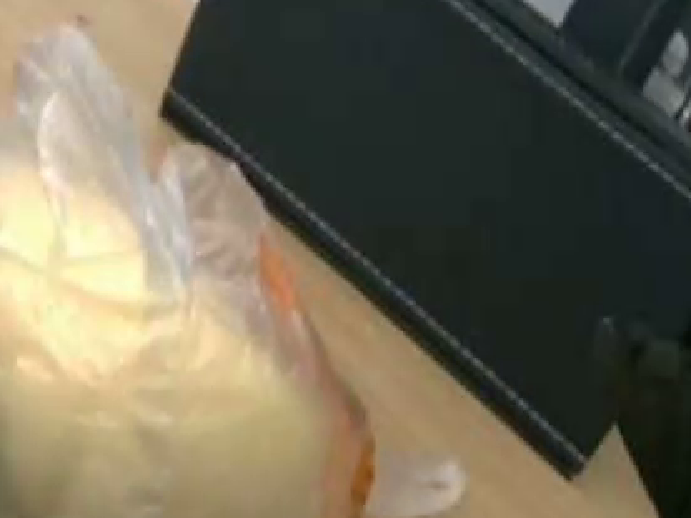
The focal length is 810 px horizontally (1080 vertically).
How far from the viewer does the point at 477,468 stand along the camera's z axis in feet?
0.942

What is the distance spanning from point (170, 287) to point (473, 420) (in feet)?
0.692

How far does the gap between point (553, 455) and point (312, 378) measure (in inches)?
8.43

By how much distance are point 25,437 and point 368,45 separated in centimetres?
22.6

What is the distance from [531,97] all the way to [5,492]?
23.1cm

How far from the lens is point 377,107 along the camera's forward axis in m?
0.318

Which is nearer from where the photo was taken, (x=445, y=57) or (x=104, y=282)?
(x=104, y=282)

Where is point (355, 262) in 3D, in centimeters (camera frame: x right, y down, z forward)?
(0.3, 0.1, 32.7)

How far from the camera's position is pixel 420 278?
324 millimetres

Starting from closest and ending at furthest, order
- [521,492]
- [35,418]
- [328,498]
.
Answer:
[35,418], [328,498], [521,492]

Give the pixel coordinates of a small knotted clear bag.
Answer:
(120, 412)

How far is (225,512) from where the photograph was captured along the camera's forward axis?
12.3 centimetres

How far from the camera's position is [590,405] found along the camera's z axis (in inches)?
12.37

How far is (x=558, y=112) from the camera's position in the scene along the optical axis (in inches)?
11.87

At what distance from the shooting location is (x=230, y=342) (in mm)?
117

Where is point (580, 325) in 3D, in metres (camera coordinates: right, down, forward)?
(0.083, 0.019, 0.310)

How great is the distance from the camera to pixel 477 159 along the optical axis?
0.310 m

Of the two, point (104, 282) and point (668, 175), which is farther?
point (668, 175)
